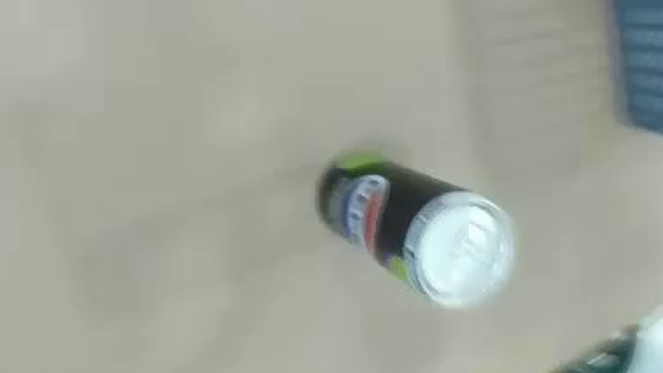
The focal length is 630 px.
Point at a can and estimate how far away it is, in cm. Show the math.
Pixel: (429, 230)
Edges: (389, 270), (442, 181)
Apparent span = sqrt((442 - 389)^2 + (270 - 181)^2) = 104 px
True span: about 5.1 cm
Depth = focal length * true span / apparent span = 630 * 5.1 / 104 = 30.9 cm
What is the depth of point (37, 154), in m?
0.326
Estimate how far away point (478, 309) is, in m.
0.488
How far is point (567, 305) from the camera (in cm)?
52.7
